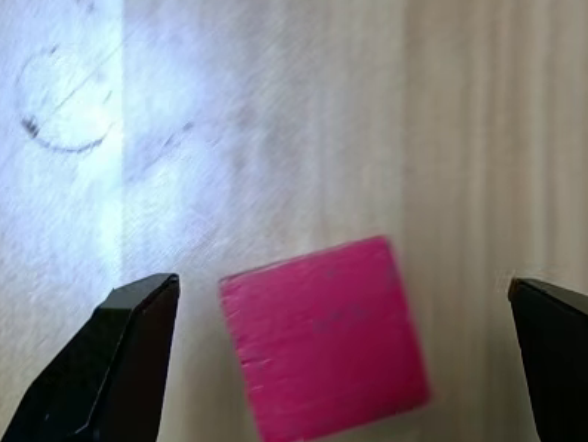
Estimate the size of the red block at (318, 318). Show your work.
Actual span ≈ 4.9 cm
Endpoints: (301, 258), (349, 426)
Span in pixels = √((349 - 301)² + (426 - 258)²) = 175 px
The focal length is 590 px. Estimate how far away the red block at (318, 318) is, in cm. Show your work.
Depth = focal length × actual span / span in pixels = 590 × 4.9 / 175 = 16.5 cm
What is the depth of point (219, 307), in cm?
16.4
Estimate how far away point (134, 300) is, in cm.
10.9
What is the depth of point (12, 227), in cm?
16.1
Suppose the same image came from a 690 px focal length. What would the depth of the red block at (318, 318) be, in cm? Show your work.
Depth = focal length × actual span / span in pixels = 690 × 4.9 / 175 = 19.3 cm
